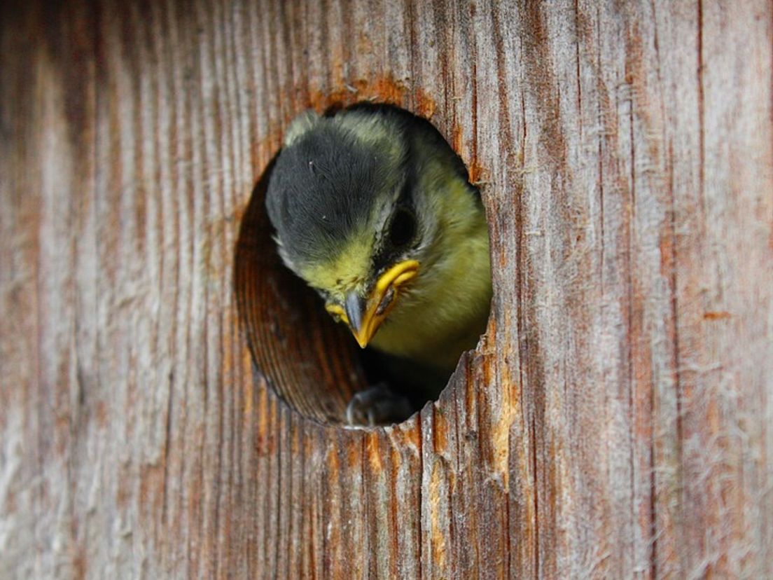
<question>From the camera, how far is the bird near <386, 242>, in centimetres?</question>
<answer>15.4 cm.</answer>
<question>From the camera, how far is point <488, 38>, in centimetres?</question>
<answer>13.8 cm.</answer>
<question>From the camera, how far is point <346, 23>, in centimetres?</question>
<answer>15.0 cm.</answer>
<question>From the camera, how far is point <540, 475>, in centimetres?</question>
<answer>13.1 cm.</answer>
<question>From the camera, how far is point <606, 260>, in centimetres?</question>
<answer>12.9 cm.</answer>
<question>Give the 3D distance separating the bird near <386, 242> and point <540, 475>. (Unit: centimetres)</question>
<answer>3.5 cm.</answer>
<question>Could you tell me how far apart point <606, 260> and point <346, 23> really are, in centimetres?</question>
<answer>4.0 cm.</answer>
